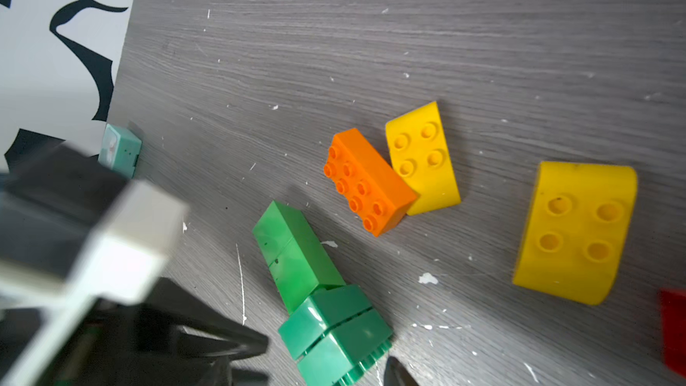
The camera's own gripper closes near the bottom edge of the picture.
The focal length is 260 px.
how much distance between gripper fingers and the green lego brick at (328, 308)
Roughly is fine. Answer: Approximately 5 cm.
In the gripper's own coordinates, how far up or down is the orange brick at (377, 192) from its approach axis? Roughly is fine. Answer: It's 3 cm up in the gripper's frame.
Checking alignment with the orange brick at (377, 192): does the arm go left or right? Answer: That's right.
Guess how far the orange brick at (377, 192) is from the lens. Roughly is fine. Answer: I'd estimate 16 cm.
